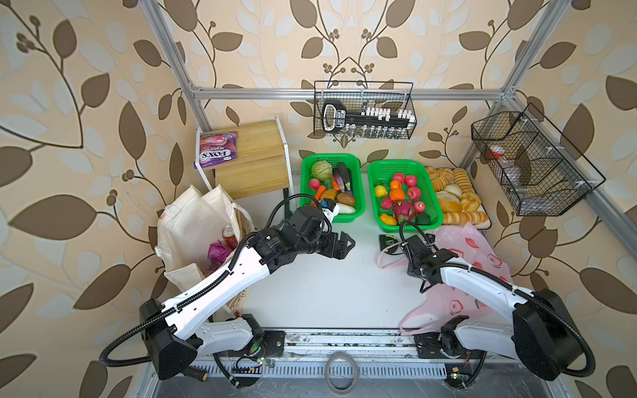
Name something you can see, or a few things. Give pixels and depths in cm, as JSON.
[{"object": "black wire side basket", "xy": [541, 173], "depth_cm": 73.8}, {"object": "yellow lemon", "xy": [380, 191], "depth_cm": 109.1}, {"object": "red apple", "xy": [414, 193], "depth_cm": 106.8}, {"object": "green cabbage", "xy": [322, 169], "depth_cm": 111.7}, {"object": "orange tangerine", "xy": [397, 194], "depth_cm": 106.2}]
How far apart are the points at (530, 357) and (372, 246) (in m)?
0.567
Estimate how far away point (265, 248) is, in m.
0.492
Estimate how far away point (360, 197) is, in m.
1.019
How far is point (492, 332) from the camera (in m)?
0.539
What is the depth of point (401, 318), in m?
0.797
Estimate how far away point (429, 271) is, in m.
0.617
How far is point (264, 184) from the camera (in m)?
0.976
